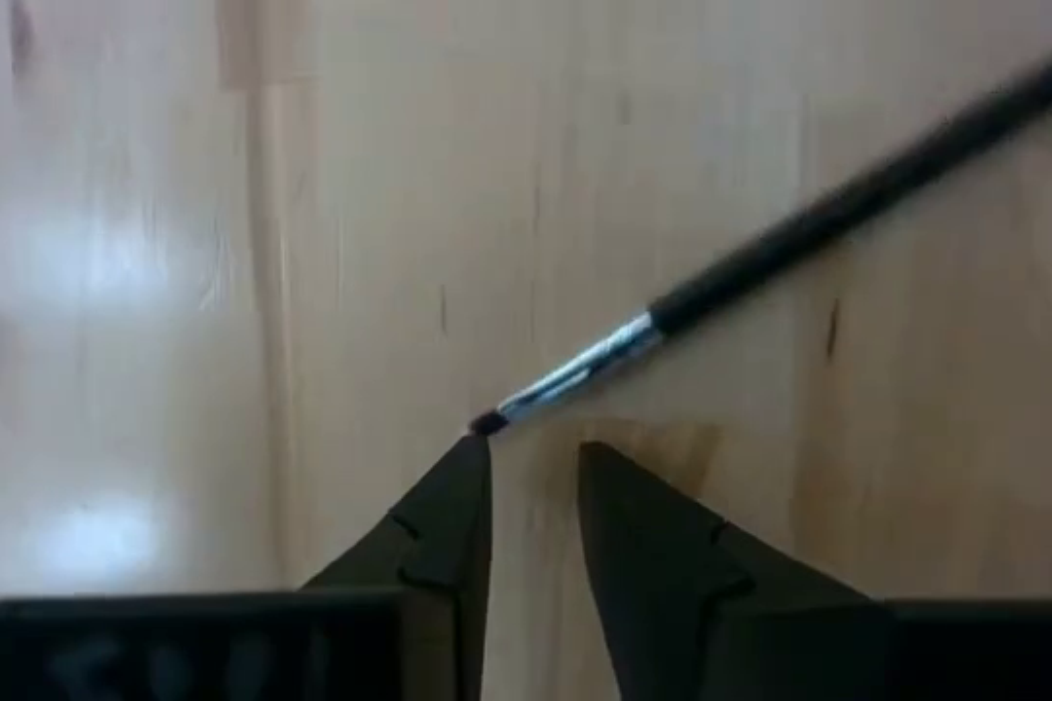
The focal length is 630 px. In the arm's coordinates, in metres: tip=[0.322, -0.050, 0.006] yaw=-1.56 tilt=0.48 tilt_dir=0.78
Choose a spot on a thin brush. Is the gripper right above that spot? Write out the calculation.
Thin brush: pixel (1014, 106)
Going straight down, the gripper lands at: (550, 461)
Gap right in the image ≈ 0.067 m
Gap up in the image ≈ 0.052 m
Image right, in the arm's axes = (cos(yaw), sin(yaw)) = (cos(-1.56), sin(-1.56)) = (0.011, -1.000)
Image up, in the arm's axes = (-sin(yaw), cos(yaw)) = (1.000, 0.011)
Move = gap right × image right + gap up × image up = 0.067 × (0.011, -1.000) + 0.052 × (1.000, 0.011) = (0.053, -0.066) m
Target = tip + move = (0.322, -0.050) + (0.053, -0.066) = (0.375, -0.116) m
Distance to move = √(0.053² + (-0.066)²) = 0.085 m
Lined up (within 0.02 m)? 0.085 ≥ 0.02, so no
